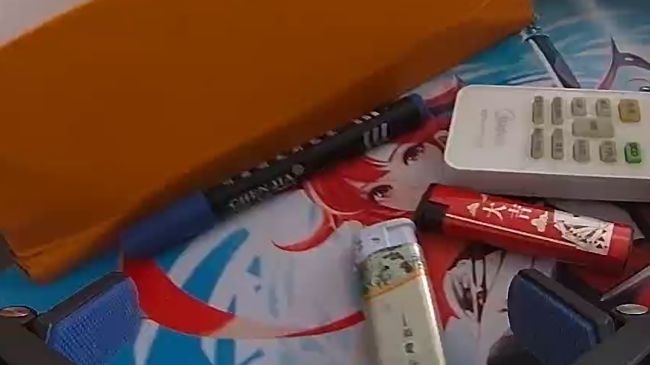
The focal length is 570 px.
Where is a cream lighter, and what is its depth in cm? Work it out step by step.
Location: (405, 337)
Edges: (370, 330), (437, 318)
Size in the image = √((437 - 370)² + (330 - 318)²) = 68 px
Real size ≈ 2.2 cm
Distance from the camera = focal length · real size / size in the image = 570 · 2.2 / 68 = 18.4 cm
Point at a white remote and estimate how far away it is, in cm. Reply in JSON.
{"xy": [592, 134], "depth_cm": 20.9}
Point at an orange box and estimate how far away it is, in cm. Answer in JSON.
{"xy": [233, 39], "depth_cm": 21.8}
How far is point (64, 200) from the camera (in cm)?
21.3
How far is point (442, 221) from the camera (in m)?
0.20
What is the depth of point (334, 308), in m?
0.20
